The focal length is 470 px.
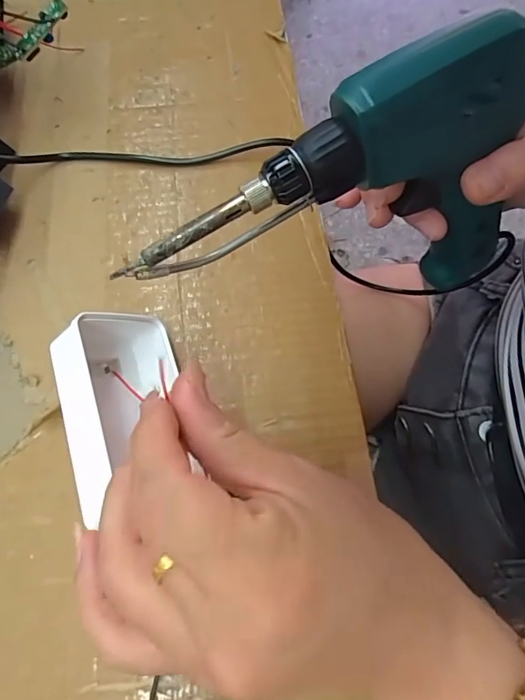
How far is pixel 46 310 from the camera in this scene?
26.0 centimetres

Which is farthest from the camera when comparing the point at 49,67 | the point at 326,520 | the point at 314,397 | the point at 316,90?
the point at 316,90

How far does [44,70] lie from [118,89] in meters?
0.056

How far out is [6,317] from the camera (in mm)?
258

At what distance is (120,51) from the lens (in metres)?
0.310

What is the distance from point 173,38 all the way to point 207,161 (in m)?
0.119

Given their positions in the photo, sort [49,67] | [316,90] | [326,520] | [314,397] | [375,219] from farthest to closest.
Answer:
[316,90] > [49,67] > [314,397] > [375,219] > [326,520]

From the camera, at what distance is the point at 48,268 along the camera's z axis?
0.267 metres

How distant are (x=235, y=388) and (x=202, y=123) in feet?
0.590

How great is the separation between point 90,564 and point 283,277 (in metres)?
0.165

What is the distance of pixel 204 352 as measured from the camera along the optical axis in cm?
25.8

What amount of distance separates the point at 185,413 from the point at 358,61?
157.2cm

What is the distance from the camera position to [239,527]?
13.3 centimetres

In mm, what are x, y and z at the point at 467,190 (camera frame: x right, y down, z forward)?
(89, -70, 198)

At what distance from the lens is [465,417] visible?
0.356m

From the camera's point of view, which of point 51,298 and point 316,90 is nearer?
point 51,298

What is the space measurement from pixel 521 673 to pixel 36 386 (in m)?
0.229

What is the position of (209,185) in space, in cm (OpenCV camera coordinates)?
(-3.4, -10.6, 28.5)

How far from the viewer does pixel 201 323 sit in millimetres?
261

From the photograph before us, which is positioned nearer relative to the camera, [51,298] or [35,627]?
[35,627]

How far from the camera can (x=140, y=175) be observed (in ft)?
0.929

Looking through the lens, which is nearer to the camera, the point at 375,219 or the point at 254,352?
the point at 375,219

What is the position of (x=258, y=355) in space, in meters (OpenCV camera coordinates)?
(-0.003, 0.001, 0.257)
